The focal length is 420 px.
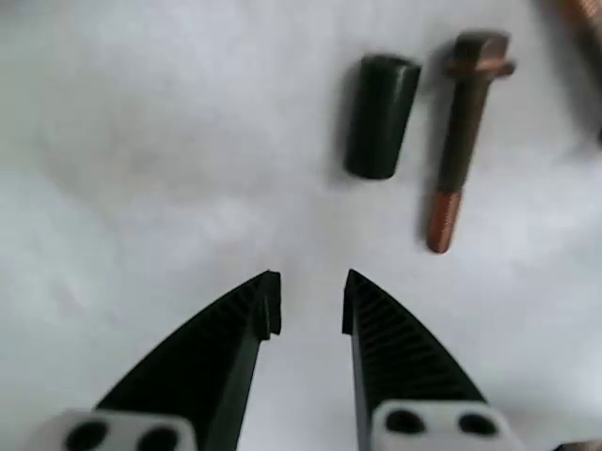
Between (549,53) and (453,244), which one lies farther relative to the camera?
(453,244)

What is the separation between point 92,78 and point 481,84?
12.2 centimetres

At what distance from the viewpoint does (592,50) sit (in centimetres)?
12.4

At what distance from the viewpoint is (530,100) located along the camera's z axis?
0.459 ft

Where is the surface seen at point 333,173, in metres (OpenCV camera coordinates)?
(0.012, -0.019, 0.155)

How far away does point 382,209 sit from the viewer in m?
0.162

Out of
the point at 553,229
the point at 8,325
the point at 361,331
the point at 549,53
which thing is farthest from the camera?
the point at 8,325

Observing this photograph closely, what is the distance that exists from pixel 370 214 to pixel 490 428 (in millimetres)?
99

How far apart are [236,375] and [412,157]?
0.097m

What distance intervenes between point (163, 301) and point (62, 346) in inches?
2.34

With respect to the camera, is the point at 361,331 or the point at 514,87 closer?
the point at 361,331

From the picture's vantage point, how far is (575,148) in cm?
14.8

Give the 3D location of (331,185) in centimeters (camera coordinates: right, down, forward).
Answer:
(1.1, -1.5, 15.7)

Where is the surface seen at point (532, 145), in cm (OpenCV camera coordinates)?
(8.0, -2.8, 14.8)

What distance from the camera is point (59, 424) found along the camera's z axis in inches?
2.85

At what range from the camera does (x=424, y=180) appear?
0.510 ft

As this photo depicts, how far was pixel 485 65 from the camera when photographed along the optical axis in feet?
0.399

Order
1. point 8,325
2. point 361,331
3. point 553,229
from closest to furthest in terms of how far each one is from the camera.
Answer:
point 361,331 → point 553,229 → point 8,325

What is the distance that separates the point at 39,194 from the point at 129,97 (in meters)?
0.056

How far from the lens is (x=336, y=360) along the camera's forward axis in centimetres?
20.2

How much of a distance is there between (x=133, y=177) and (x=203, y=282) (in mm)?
53

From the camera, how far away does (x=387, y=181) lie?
0.511ft

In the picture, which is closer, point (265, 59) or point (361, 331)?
point (361, 331)
